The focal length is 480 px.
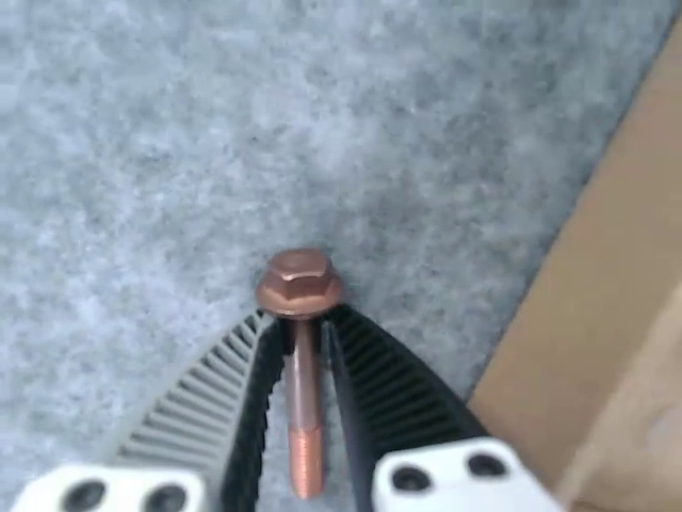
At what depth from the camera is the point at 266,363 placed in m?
0.10

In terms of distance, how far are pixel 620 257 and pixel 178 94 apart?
9.7cm

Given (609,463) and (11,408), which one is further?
(609,463)

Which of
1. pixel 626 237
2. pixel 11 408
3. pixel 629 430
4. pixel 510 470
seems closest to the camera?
pixel 510 470

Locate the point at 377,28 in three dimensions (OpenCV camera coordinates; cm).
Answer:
(0.8, -4.8, 10.2)

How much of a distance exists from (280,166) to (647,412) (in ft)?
0.42

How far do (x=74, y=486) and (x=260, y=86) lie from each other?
8.0cm

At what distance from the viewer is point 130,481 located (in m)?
0.07

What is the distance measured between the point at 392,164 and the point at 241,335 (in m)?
0.05

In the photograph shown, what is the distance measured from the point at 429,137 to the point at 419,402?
59 millimetres

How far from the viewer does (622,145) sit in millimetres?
109

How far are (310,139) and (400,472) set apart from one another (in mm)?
70

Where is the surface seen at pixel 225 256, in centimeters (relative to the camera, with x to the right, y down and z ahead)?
(-2.7, 0.0, 11.5)

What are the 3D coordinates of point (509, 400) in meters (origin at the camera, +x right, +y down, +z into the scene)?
(0.041, 0.035, 0.117)

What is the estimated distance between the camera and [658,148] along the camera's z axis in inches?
3.84

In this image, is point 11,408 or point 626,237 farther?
point 11,408

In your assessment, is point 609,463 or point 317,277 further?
point 609,463

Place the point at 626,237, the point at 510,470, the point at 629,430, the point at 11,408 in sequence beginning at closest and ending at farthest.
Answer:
the point at 510,470 → the point at 626,237 → the point at 11,408 → the point at 629,430

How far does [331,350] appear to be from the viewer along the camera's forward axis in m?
0.11

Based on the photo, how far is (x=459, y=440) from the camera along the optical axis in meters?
0.08

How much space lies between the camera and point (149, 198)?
108mm

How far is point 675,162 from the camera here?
92 millimetres

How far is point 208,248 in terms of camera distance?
4.47 inches
